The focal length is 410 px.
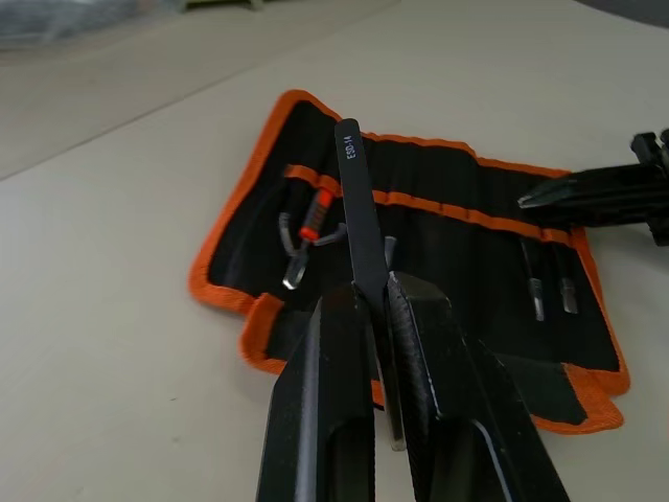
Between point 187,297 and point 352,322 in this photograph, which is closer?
point 352,322

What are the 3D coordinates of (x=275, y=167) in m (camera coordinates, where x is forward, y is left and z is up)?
(0.251, 0.037, 0.049)

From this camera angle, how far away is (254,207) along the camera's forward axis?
0.751 ft

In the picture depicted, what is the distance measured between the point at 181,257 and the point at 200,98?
0.497ft

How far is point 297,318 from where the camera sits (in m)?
0.186

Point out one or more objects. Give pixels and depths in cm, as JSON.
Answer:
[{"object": "slim black metal tweezer", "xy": [358, 221], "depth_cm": 11.3}]

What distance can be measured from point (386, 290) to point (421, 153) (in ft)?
0.661

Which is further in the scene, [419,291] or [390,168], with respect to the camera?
[390,168]

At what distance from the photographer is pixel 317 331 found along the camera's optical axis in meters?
0.073

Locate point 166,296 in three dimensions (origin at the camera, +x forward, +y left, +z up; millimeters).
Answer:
(190, 78, -22)

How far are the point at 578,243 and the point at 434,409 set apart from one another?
0.232 metres

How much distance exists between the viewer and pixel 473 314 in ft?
0.690

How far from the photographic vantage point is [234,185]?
0.240 m

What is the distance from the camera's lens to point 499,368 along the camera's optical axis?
65 millimetres

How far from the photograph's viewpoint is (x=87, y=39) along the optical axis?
349 millimetres

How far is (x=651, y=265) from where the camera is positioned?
9.66 inches

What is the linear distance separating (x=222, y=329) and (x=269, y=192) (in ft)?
0.290

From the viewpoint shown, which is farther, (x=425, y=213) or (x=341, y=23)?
(x=341, y=23)
